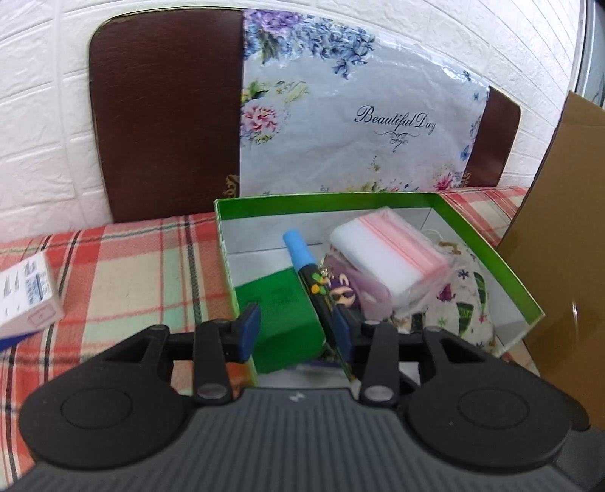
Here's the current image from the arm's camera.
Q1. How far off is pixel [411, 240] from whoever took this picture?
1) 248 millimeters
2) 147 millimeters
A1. 1

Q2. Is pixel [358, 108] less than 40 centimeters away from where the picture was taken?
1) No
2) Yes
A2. 2

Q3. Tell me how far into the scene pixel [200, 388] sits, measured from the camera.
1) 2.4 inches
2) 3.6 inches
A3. 1

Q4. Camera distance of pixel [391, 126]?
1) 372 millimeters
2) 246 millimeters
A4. 1

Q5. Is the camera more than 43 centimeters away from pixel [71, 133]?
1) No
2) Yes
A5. 1

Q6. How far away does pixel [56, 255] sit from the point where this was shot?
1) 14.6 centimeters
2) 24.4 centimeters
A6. 2

